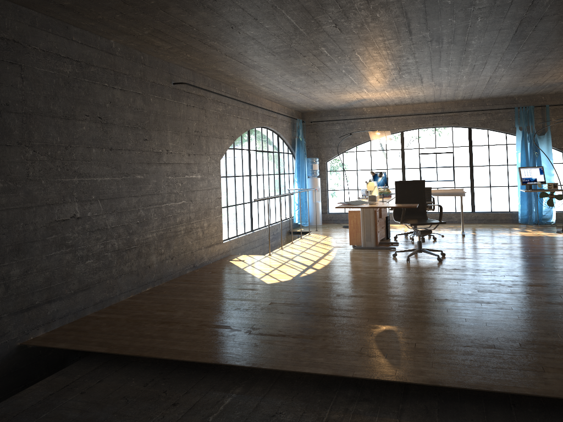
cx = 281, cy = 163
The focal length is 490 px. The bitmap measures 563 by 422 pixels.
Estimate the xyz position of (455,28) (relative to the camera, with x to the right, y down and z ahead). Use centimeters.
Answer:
(168, -131, 469)

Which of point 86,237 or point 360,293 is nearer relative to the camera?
point 86,237

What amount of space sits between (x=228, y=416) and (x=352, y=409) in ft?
2.14

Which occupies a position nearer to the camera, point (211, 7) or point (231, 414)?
point (231, 414)

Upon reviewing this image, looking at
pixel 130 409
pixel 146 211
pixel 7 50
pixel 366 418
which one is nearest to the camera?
pixel 366 418

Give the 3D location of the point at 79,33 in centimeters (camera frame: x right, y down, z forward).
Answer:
(-178, -115, 427)

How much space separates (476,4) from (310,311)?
9.56ft

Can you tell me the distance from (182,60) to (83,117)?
165cm

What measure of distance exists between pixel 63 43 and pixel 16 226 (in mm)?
1566

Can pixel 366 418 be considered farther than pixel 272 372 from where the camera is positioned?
No

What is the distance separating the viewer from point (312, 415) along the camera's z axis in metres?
2.52

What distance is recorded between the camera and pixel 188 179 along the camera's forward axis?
19.7ft

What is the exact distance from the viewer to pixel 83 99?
4282 millimetres

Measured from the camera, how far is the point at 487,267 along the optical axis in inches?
220

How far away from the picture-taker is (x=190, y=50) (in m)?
5.16

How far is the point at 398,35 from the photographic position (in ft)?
16.0

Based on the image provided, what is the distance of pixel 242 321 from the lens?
12.7 ft

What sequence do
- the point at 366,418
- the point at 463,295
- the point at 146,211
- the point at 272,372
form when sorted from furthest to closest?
the point at 146,211, the point at 463,295, the point at 272,372, the point at 366,418

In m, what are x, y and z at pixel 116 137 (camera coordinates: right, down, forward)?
(-1.60, -0.25, 4.70)

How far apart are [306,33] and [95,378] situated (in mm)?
3390

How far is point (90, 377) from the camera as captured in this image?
3.10m

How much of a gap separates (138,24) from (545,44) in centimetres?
438

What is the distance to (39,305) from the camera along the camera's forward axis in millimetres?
3737
